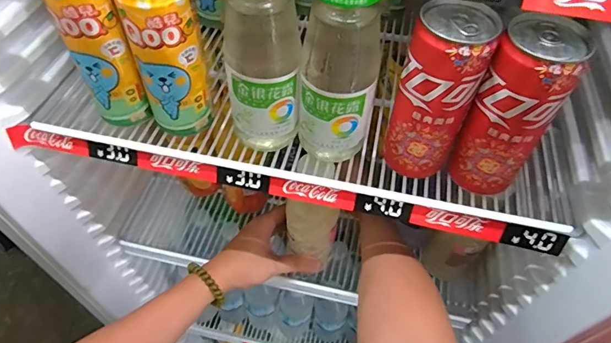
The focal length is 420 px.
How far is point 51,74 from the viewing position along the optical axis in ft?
1.390

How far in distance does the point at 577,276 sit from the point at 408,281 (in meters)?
0.142

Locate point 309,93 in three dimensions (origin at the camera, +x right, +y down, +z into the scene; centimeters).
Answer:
(0.3, -6.2, 33.5)

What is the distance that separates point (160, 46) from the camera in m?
0.322

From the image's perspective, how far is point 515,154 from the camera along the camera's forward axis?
1.067 feet

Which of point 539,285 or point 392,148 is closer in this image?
point 392,148

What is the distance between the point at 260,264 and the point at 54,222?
248 mm

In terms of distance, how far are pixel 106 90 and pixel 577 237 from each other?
1.393ft

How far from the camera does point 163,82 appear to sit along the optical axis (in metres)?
0.349

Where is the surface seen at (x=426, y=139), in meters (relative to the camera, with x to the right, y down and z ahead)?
(0.097, -0.026, 0.338)

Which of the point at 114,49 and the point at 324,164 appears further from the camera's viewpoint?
the point at 324,164

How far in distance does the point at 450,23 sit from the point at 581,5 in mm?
94

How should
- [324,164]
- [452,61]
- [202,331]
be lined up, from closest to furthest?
[452,61]
[324,164]
[202,331]

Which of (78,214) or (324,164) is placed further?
(78,214)

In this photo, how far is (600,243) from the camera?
0.334 meters

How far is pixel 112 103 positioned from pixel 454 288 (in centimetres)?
47.9

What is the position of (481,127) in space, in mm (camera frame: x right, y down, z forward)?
(135, -34, 326)

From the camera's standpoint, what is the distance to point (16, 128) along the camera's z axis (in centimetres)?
40.0

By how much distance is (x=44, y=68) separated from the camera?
1.378ft

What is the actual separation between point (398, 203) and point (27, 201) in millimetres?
393

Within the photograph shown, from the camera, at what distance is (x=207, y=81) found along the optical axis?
1.251 ft

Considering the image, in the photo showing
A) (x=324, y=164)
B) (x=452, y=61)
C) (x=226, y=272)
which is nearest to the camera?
(x=452, y=61)

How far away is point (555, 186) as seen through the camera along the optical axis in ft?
1.281
